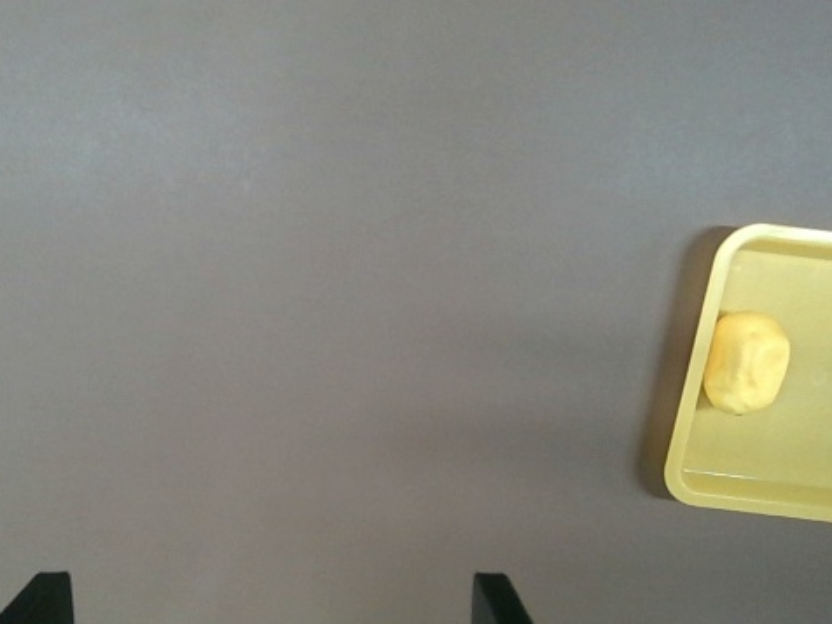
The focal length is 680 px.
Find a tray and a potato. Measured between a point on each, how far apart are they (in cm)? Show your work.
Tray: pixel (794, 458), depth ≈ 63.3 cm
Potato: pixel (748, 362), depth ≈ 57.8 cm
Difference in the image plane ≈ 12.0 cm
Depth difference = 63.3 − 57.8 = 5.5 cm
Distance = √(difference in the image plane² + depth difference²) = √(12.0² + 5.5²) = 13.2 cm
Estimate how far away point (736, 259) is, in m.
0.598
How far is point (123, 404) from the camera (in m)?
0.658
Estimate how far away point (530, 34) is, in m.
0.575
